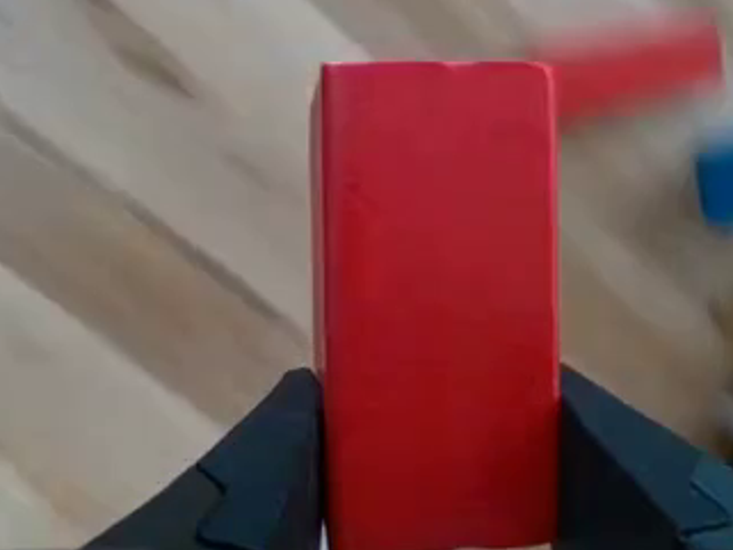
Report the depth value at the spot at column 466, row 103. (in millimeters) A rough figure will do. Return JSON.
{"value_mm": 89}
Depth estimate for the spot at column 567, row 19, please. (in millimeters) A rough figure will do. Return JSON.
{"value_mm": 283}
From the camera's viewpoint, is the spot at column 202, row 395 closer in than the spot at column 345, row 272? Return JSON.
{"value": false}
Depth-wise, the spot at column 425, row 217 or the spot at column 574, row 58: which comes first? Return JSON.
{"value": "spot at column 425, row 217"}
